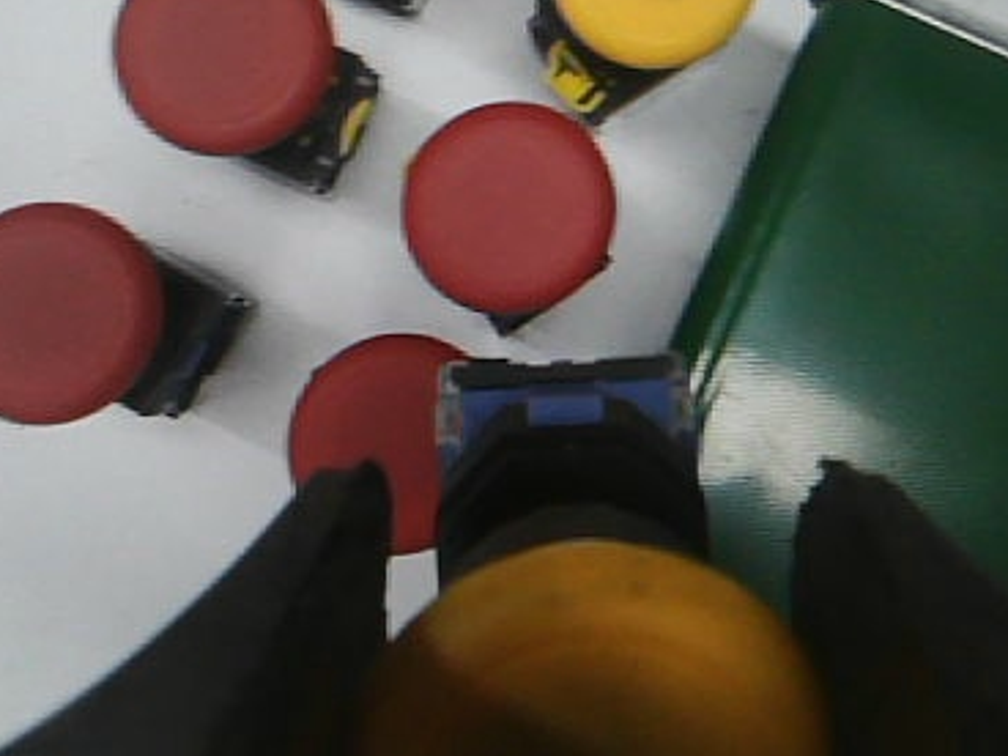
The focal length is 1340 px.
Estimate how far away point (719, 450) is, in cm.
24.2
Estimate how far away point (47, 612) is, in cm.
30.2
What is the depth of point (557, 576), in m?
0.101
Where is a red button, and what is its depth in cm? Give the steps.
Pixel: (50, 297)
Opposite edges: (47, 204), (47, 423)
Span in the image = 423 - 204 = 219 px
Real span: about 3.8 cm
Distance from the camera = focal length * real span / span in the image = 1340 * 3.8 / 219 = 23.3 cm
